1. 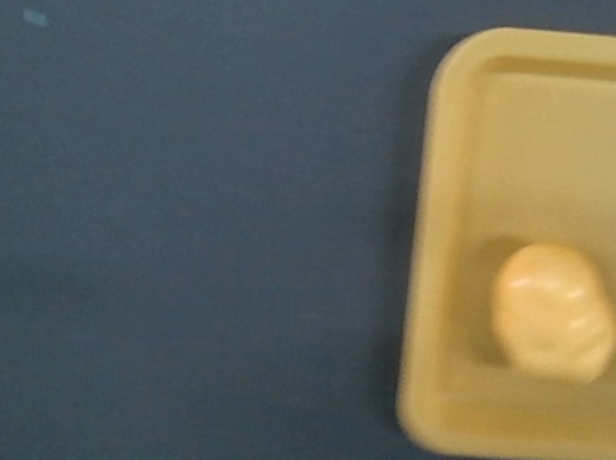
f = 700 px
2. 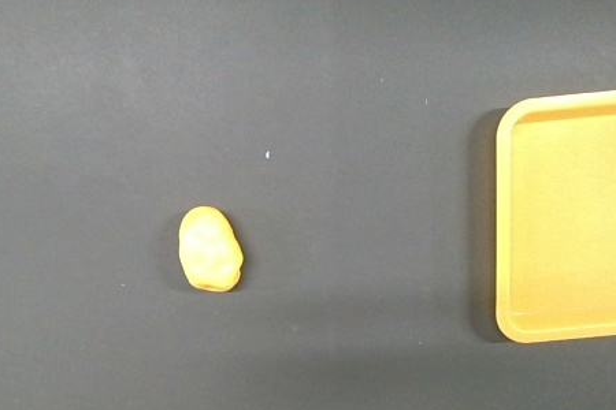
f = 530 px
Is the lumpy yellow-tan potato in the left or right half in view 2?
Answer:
Left
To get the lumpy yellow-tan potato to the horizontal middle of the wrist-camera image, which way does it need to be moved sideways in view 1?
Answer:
Left
